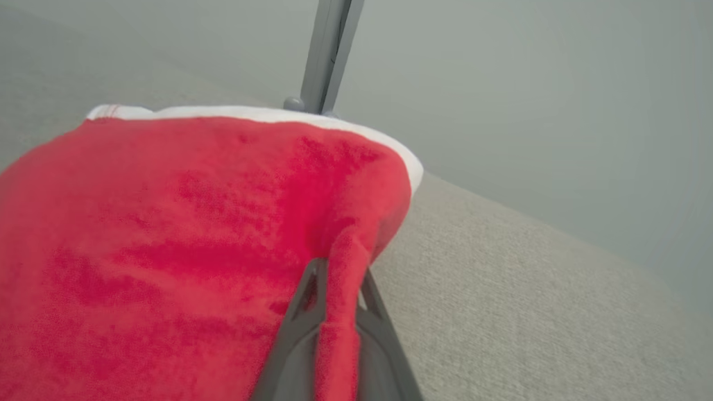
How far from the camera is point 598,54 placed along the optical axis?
0.476 meters

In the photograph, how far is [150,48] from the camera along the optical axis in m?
0.630

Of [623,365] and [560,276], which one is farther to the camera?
[560,276]

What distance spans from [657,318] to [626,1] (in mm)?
395

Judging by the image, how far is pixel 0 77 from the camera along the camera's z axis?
19.8cm

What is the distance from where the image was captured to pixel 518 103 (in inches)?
20.88

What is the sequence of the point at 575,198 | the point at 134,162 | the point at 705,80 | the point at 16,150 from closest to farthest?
the point at 134,162 → the point at 16,150 → the point at 705,80 → the point at 575,198

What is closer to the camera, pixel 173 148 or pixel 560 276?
pixel 173 148

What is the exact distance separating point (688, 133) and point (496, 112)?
25.0cm

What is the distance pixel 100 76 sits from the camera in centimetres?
23.9

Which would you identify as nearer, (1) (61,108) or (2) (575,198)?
(1) (61,108)

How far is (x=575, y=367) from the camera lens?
0.169 metres

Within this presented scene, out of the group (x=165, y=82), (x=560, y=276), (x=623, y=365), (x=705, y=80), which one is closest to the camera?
(x=623, y=365)

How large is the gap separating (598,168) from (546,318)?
1.487 feet

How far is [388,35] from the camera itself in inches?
20.89

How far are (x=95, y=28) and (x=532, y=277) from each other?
82.9 centimetres

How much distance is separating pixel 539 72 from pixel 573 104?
67 millimetres

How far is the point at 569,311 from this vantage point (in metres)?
0.205

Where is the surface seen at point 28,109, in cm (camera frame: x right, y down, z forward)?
(-18.6, -5.3, 18.1)

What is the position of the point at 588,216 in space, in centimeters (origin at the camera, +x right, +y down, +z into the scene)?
(38.3, 2.8, 58.8)

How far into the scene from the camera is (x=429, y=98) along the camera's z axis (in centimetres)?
56.1

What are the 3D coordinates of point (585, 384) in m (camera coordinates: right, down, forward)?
(0.111, 0.089, 0.163)

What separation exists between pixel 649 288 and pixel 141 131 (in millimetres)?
356
